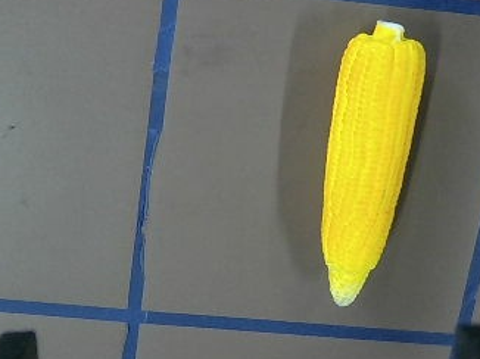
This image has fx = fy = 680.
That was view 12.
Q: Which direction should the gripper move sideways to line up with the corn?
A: Right
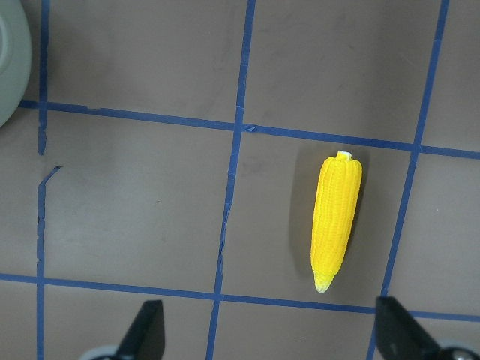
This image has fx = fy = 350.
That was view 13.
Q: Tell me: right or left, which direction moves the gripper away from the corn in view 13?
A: Left
